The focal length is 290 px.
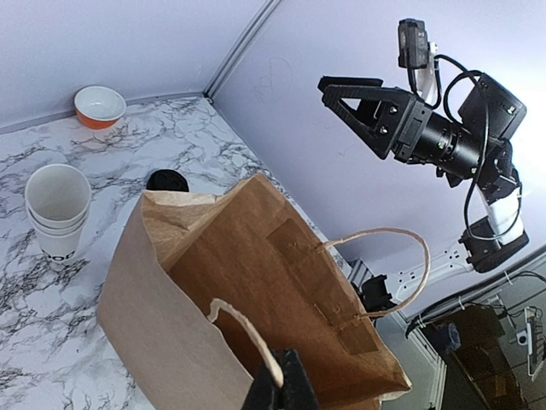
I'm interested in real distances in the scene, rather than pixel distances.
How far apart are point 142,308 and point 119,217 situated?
0.310m

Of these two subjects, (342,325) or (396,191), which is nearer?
(342,325)

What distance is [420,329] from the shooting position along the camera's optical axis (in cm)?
86.3

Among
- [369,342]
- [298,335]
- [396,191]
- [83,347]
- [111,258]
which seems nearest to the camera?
[369,342]

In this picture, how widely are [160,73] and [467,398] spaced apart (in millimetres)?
3684

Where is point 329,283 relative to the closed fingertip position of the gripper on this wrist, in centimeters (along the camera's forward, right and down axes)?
(15.9, 4.5, 1.2)

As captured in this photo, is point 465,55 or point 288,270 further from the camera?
point 465,55

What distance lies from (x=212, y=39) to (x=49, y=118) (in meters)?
0.473

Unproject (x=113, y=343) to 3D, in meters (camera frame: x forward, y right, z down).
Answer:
(0.327, -0.228, 0.185)

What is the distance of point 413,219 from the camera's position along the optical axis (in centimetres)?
72.8

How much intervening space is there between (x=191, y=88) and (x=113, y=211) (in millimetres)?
524

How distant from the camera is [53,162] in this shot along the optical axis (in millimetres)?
423

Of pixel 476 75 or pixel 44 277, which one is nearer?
pixel 476 75

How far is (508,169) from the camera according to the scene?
0.885ft

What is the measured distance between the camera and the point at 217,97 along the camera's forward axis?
0.906m

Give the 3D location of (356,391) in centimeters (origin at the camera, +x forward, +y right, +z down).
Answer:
(23.2, 7.5, 17.3)

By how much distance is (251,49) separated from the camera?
2.581 feet

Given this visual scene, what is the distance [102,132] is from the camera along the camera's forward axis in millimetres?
533

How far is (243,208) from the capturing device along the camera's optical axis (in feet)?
0.873

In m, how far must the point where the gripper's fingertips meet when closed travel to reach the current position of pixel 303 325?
0.190

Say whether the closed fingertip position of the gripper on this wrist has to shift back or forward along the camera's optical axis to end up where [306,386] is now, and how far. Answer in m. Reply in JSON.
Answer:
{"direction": "back", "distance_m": 0.025}

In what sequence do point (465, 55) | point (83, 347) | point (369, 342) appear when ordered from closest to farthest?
point (369, 342) < point (83, 347) < point (465, 55)

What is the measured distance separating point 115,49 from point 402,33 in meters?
0.559

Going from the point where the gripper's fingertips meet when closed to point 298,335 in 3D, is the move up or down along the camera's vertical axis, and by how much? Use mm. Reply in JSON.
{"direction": "down", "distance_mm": 74}

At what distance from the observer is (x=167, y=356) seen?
214 millimetres

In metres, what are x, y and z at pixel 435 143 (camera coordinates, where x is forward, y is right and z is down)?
(0.267, 0.165, -0.071)

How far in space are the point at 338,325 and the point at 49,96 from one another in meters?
0.658
